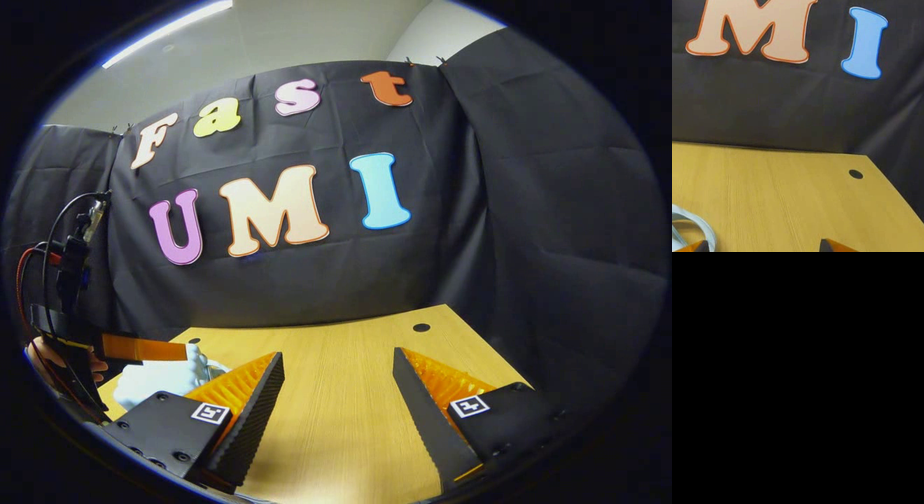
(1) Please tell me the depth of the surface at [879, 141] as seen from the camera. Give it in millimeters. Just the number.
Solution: 815
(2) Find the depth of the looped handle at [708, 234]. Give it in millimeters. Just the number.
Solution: 302
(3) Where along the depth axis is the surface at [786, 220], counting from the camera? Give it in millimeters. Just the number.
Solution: 454
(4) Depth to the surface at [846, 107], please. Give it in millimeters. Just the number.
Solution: 729
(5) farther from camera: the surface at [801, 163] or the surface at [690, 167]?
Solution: surface at [801, 163]
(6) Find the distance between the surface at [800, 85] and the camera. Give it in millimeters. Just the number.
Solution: 656
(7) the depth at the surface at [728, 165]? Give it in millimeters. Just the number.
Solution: 608
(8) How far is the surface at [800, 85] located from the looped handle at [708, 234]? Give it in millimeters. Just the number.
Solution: 527
